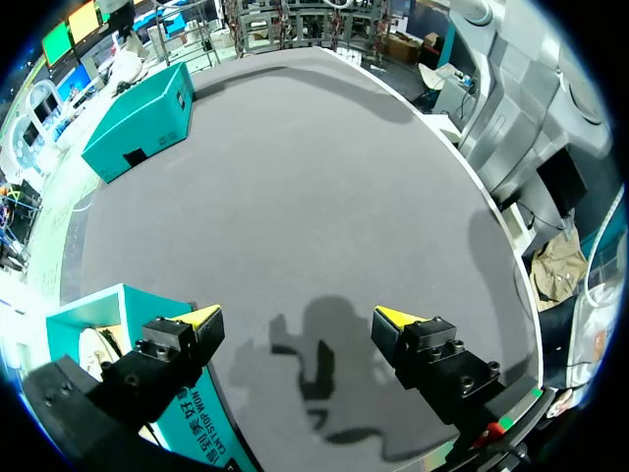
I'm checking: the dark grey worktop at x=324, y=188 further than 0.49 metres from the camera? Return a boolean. false
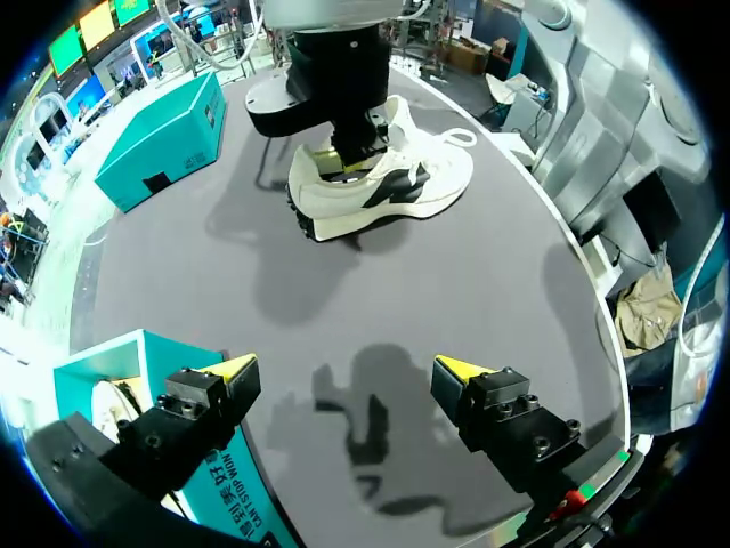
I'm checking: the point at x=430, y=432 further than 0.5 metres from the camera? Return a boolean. false
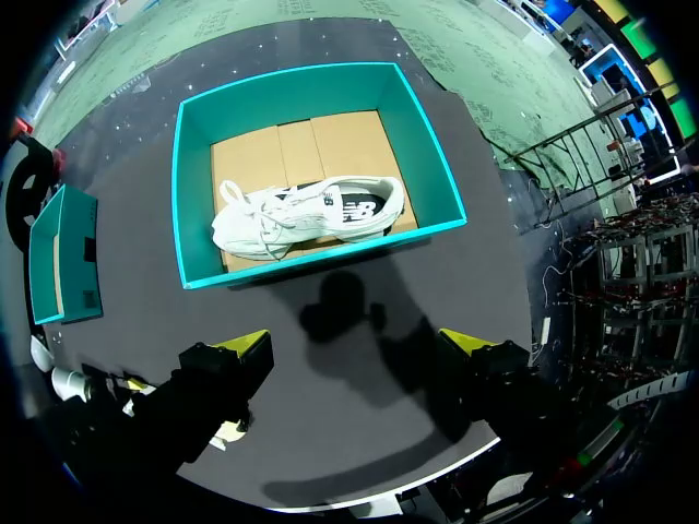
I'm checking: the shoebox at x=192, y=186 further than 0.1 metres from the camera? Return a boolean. true
